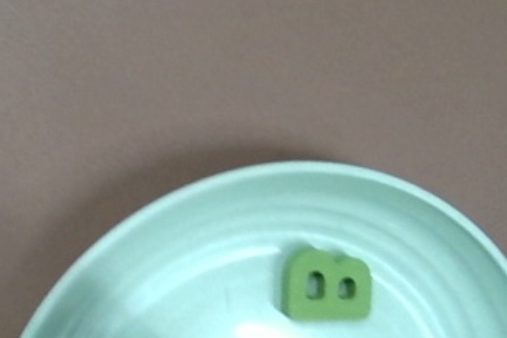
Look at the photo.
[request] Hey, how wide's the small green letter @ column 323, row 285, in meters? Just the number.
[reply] 0.031
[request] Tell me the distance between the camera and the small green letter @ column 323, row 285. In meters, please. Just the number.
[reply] 0.221
